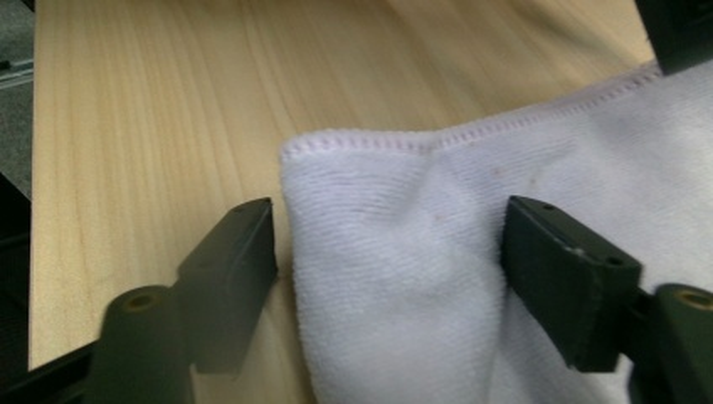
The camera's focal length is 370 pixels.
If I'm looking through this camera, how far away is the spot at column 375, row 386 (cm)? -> ~7.5 centimetres
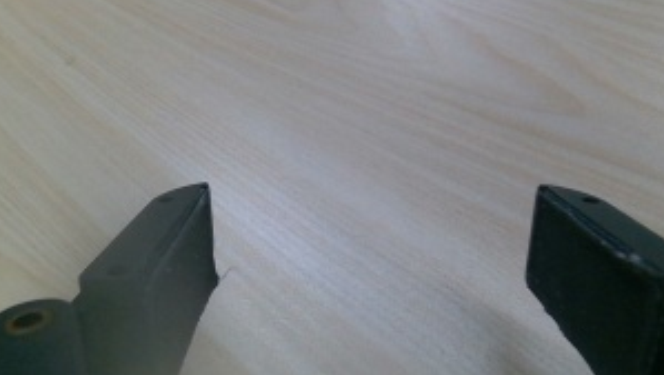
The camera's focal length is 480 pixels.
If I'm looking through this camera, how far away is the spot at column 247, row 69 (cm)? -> ~20.3 centimetres
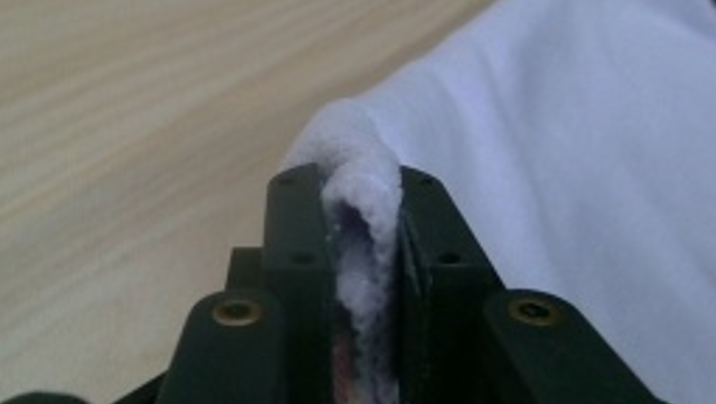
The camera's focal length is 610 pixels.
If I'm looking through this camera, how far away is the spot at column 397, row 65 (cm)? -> ~23.1 centimetres
